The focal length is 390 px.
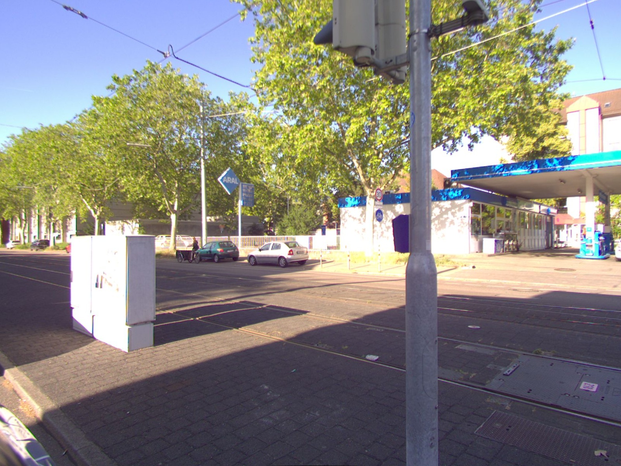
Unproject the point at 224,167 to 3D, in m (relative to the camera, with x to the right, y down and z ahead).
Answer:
(-8.28, -6.09, 37.48)

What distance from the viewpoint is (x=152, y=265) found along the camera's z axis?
494 cm

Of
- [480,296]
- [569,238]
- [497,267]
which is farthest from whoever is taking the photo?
[569,238]

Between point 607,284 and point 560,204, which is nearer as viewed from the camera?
point 607,284

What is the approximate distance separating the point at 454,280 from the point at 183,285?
9.61m

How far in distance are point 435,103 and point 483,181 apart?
23624mm

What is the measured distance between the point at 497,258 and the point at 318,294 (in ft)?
49.0

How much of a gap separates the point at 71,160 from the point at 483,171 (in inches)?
1497

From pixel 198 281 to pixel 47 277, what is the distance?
6.77m

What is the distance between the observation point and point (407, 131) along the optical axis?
188 centimetres

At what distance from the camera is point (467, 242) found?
74.1 ft

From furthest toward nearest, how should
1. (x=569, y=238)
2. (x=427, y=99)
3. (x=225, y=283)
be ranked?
(x=569, y=238), (x=225, y=283), (x=427, y=99)

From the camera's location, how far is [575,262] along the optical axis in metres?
18.4

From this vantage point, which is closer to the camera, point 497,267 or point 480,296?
point 480,296

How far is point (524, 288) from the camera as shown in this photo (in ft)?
37.1

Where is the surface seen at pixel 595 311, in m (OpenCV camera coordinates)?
(5.13, 1.37, 6.87)

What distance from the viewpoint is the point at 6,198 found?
201 ft

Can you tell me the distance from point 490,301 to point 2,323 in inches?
357

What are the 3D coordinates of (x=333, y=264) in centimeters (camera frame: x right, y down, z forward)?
(134, 172, 2166)

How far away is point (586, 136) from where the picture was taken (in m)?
48.5

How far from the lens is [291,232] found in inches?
1310

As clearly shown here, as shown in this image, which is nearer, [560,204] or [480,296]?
[480,296]

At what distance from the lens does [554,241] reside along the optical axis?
40813 millimetres
